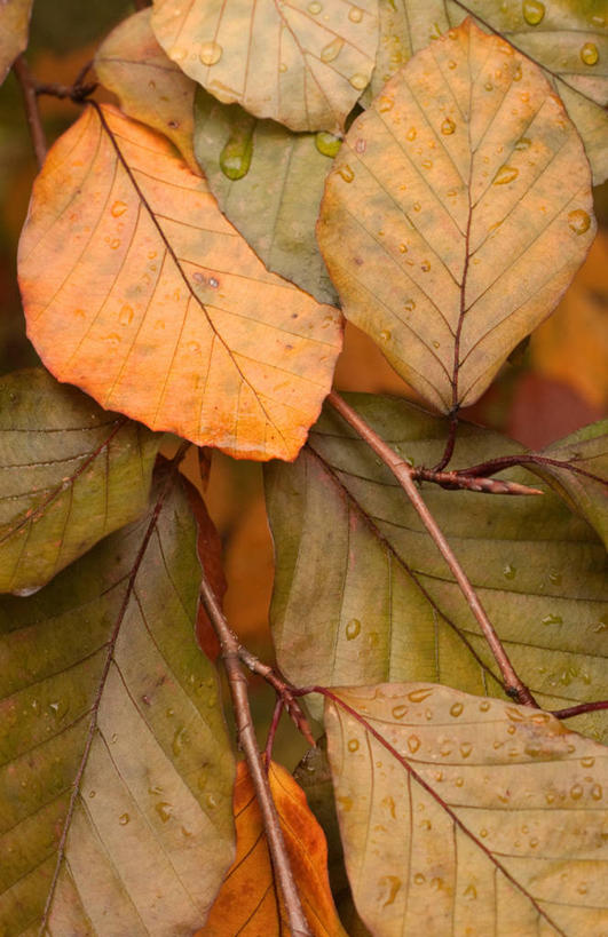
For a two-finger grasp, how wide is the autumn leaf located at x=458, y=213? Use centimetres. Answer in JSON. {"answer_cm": 5.0}
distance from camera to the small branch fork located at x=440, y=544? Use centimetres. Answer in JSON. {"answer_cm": 26.9}
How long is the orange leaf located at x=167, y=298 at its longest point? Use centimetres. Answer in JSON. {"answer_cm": 7.1}
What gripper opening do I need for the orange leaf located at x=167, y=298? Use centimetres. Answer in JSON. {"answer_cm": 4.3}
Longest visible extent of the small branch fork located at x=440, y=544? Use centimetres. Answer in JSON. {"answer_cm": 7.0}
